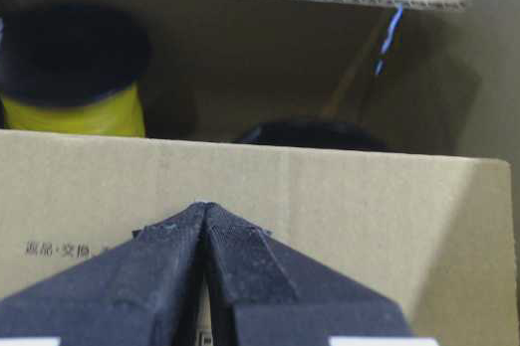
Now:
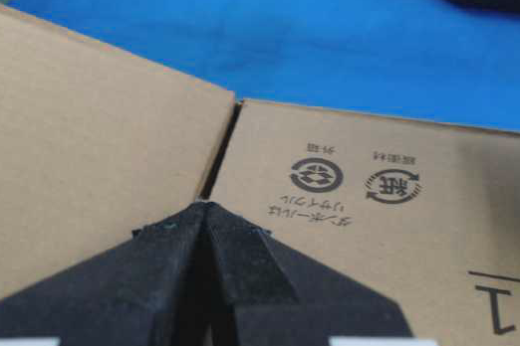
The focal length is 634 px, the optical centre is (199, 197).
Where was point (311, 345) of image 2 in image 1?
on the gripper
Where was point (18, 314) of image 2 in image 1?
on the gripper
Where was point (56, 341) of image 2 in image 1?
on the gripper
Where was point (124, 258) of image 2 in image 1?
on the gripper
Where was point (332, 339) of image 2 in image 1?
on the gripper
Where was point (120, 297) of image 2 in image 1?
on the gripper
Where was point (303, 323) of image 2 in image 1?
on the gripper
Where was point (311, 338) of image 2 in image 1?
on the gripper
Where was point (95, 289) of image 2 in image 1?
on the gripper
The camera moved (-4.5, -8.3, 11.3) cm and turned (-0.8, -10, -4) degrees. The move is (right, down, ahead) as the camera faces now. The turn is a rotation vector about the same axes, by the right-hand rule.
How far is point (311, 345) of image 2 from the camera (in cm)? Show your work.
Match in image 1: it moves with the camera, so can't triangulate
Estimated depth ≈ 7.1 cm
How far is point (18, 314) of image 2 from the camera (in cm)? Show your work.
Match in image 1: it moves with the camera, so can't triangulate
Estimated depth ≈ 7.4 cm
